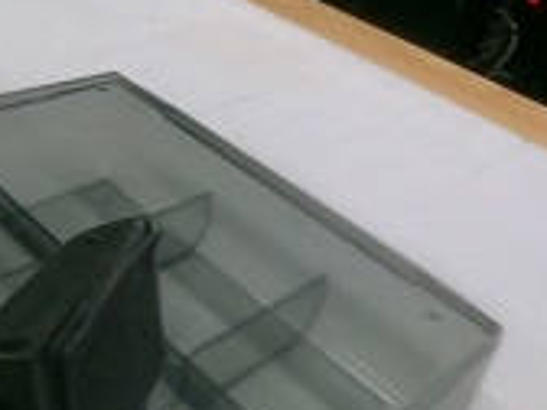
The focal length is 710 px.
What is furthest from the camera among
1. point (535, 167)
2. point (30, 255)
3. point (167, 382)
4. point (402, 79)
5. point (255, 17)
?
point (255, 17)

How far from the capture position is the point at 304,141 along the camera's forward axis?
363 millimetres

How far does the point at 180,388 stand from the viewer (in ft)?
0.676

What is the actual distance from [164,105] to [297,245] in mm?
78

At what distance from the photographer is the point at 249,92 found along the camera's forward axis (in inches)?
15.80

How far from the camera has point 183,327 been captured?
0.796 feet

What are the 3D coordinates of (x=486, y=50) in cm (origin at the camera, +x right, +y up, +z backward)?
(58.7, 42.3, -192.2)

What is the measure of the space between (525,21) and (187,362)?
1.951 meters

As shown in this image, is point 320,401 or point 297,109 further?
point 297,109

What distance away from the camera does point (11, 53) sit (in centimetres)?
40.1

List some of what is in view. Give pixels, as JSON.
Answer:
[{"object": "smoky clear plastic compartment box", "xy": [275, 388]}]

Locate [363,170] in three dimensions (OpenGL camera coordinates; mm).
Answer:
(44, 16, -346)

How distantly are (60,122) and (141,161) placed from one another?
0.113 ft

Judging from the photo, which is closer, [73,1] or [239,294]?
[239,294]

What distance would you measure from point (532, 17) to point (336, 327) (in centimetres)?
190.5

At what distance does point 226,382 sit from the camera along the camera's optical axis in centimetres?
22.1

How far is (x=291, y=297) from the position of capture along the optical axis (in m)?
0.225

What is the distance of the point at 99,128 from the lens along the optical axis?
0.293 meters
